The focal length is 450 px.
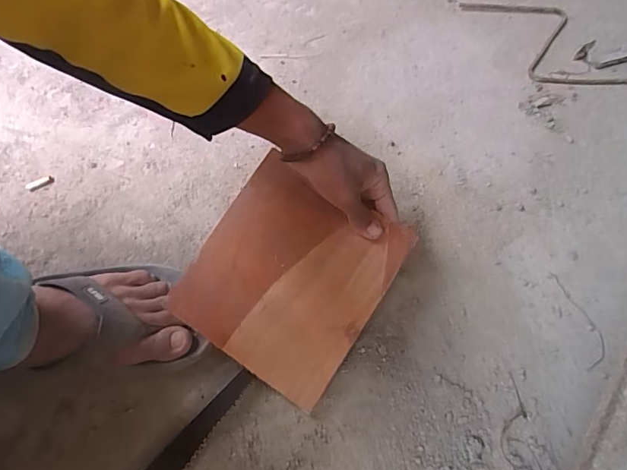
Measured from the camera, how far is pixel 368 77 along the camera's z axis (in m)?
0.642

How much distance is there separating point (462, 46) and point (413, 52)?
0.076 meters

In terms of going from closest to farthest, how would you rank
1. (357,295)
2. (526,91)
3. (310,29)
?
(357,295) < (526,91) < (310,29)

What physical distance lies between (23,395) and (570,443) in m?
0.536

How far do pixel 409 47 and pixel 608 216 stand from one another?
0.358m

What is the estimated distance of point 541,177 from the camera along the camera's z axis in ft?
1.822

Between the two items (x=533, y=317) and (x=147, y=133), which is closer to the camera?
(x=533, y=317)

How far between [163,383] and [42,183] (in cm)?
31.7

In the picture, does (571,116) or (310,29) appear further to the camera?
(310,29)

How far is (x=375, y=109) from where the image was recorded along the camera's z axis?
0.616 m

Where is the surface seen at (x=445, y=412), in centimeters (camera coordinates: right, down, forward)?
(12.8, 17.2, 43.0)

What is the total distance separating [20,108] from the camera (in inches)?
25.02

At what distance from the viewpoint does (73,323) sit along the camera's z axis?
1.403 feet

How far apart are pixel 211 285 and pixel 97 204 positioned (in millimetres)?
221

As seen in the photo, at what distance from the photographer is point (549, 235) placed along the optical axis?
1.696 feet

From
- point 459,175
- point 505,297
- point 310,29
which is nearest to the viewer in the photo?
point 505,297

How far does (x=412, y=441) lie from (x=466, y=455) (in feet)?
0.162

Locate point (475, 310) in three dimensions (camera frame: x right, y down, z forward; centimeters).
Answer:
(17.4, 8.2, 47.9)

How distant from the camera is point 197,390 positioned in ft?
1.472

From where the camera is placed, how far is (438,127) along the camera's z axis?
0.595 m

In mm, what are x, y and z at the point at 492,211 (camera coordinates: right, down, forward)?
(213, -28, 534)

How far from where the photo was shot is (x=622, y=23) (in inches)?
26.73

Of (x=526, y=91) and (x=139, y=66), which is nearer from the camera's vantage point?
(x=139, y=66)
